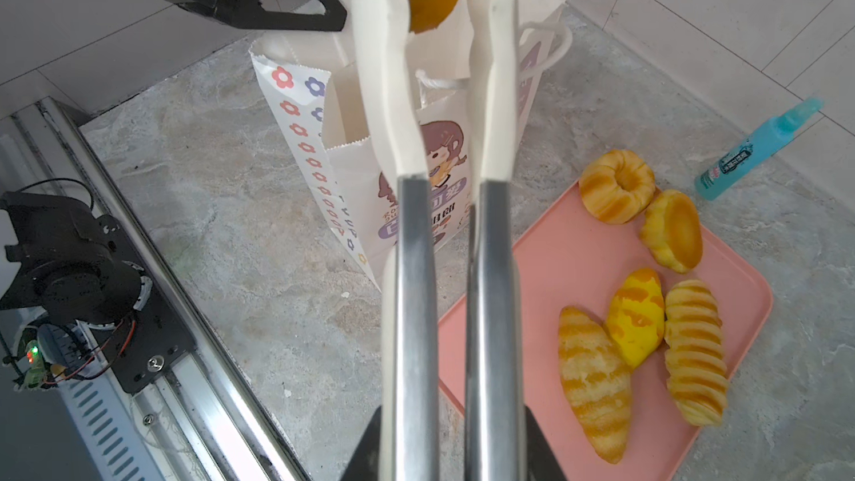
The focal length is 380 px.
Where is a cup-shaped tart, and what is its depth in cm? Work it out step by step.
Position in the image: (673, 231)
Opposite edges: (640, 236), (700, 228)
Size in the image = √((700 - 640)² + (236 - 228)²) = 61 px
Real size ≈ 7.3 cm
Distance from the camera = focal length × real size / size in the image = 380 × 7.3 / 61 = 45.5 cm
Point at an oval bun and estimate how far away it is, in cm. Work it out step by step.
Position in the image: (636, 317)
Opposite edges: (606, 319), (664, 316)
Size in the image = √((664 - 606)² + (319 - 316)²) = 58 px
Real size ≈ 6.4 cm
Distance from the camera = focal length × real size / size in the image = 380 × 6.4 / 58 = 41.9 cm
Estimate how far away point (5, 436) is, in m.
0.375
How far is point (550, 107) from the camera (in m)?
0.592
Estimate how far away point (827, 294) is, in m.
0.498
